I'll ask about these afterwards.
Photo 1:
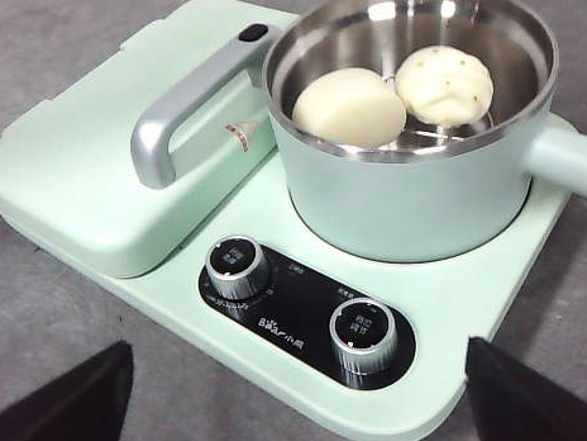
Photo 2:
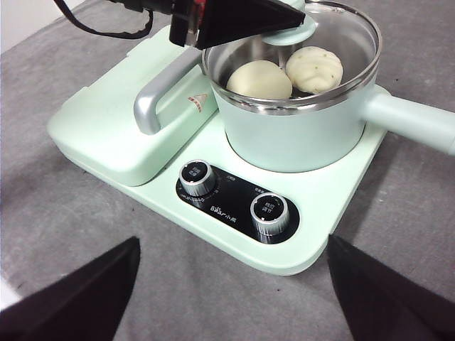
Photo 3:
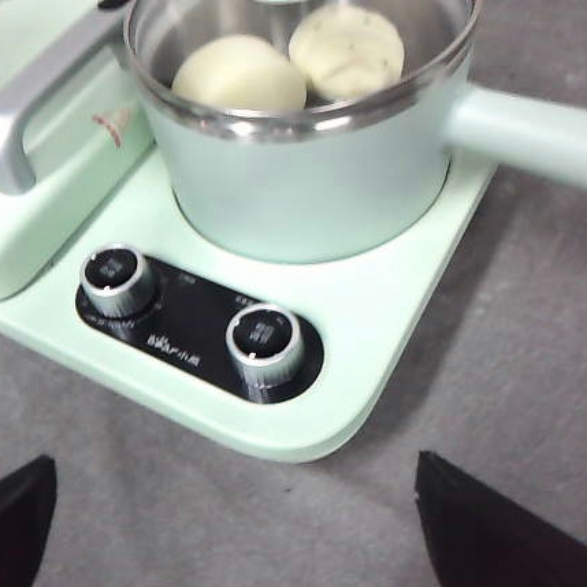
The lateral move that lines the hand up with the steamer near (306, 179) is 3.0 centimeters right.
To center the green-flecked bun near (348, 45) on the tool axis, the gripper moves 5.3 centimeters right and 9.0 centimeters up.
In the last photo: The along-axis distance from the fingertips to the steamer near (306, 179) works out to 16.1 centimeters.
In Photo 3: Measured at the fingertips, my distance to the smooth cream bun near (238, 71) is 22.1 centimeters.
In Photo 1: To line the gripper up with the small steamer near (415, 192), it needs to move 5.7 centimeters right.
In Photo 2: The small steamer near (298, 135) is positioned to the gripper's right.
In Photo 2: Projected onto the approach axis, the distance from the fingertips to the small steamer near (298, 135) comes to 16.4 centimeters.
